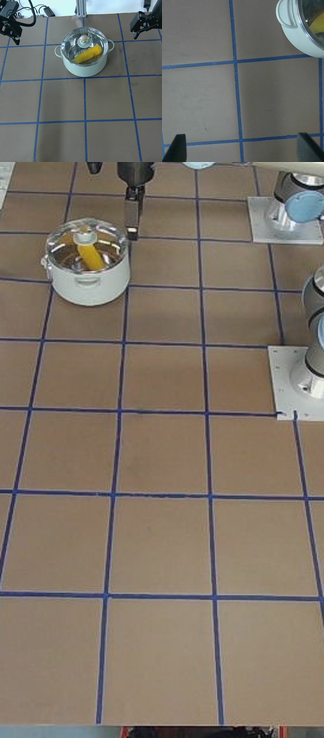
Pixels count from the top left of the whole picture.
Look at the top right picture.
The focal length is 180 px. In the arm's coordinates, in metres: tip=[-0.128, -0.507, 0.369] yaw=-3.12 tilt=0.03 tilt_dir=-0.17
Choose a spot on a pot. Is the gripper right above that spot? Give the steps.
Pot: at (303, 44)
Where the gripper would land: (233, 79)
Gap right in the image ≈ 0.162 m
Gap up in the image ≈ 0.095 m
Image right, in the arm's axes = (cos(yaw), sin(yaw)) = (cos(-3.12), sin(-3.12)) = (-1.000, -0.022)
Image up, in the arm's axes = (-sin(yaw), cos(yaw)) = (0.022, -1.000)
Move = gap right × image right + gap up × image up = 0.162 × (-1.000, -0.022) + 0.095 × (0.022, -1.000) = (-0.160, -0.099) m
New position = tip + move = (-0.128, -0.507) + (-0.160, -0.099) = (-0.288, -0.606) m
Length of the move = √((-0.160)² + (-0.099)²) = 0.188 m
Lined up (within 0.02 m)? 0.188 ≥ 0.02, so no
